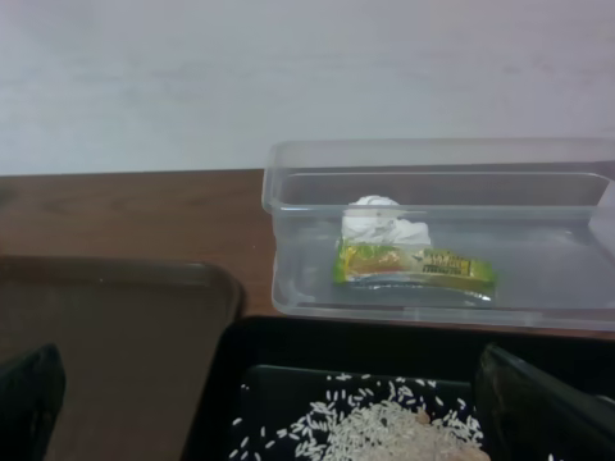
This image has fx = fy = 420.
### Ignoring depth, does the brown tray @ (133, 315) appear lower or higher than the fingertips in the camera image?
The brown tray @ (133, 315) is higher in the camera image.

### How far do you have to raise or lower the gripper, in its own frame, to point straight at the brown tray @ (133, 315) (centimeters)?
It's 14.6cm down.

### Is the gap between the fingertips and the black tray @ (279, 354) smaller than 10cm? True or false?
False.

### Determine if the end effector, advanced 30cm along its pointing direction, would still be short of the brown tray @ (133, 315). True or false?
False.

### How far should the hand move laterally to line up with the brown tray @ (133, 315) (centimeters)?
It's 11.3cm left.

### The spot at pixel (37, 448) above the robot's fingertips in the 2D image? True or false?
False.

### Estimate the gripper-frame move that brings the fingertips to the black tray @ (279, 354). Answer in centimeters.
It's 1.1cm right, 13.5cm down and 16.2cm forward.

